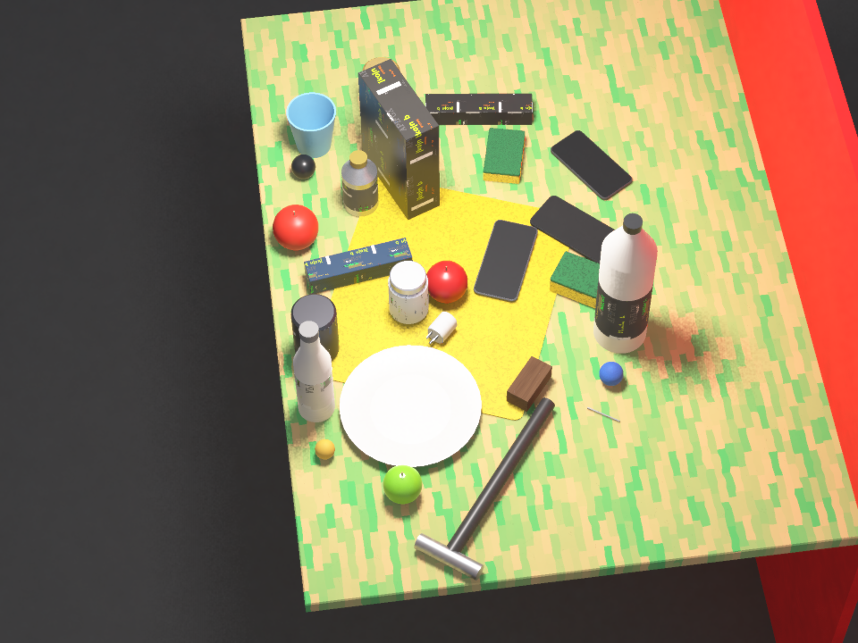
Taking depth into account, the box at (356, 265) and the plate at (410, 405) are 0.27 m apart.
The 3D distance between the cup at (312, 123) and the can at (320, 315) comes to 0.48 m.
The estimated distance from pixel (46, 479) to pixel (433, 204) is 1.13 m.
The distance from the camera to the cup at (312, 123) comes out to 3.78 m.
The camera depth at pixel (332, 4) is 5.00 m.
The Euclidean distance from pixel (442, 429) to pixel (593, 185) measures 0.55 m.
From the viewpoint of this photo, pixel (593, 185) is 3.72 m away.
